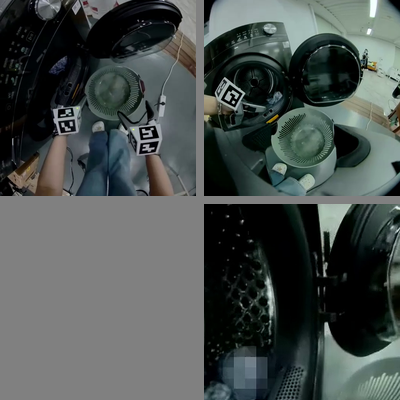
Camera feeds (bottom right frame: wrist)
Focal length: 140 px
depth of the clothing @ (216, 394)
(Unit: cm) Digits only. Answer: 25.3
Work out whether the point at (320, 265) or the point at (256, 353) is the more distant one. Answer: point at (256, 353)
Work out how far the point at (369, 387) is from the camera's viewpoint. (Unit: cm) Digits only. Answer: 33.2
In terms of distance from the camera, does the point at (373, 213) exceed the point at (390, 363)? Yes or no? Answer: No.
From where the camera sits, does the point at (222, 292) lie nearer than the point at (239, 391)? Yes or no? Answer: No.
